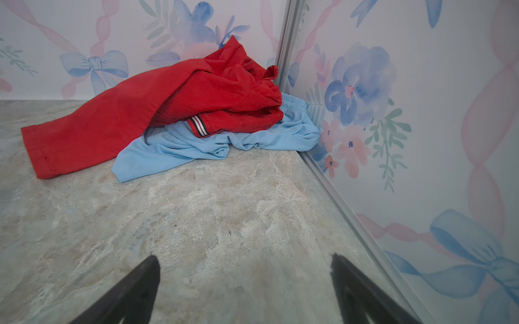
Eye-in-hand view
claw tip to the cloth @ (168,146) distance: 0.314 metres
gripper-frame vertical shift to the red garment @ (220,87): 0.046 metres up
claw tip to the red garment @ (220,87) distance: 0.339 metres
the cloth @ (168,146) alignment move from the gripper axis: 0.152 metres left, 0.050 metres down
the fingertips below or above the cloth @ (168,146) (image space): below
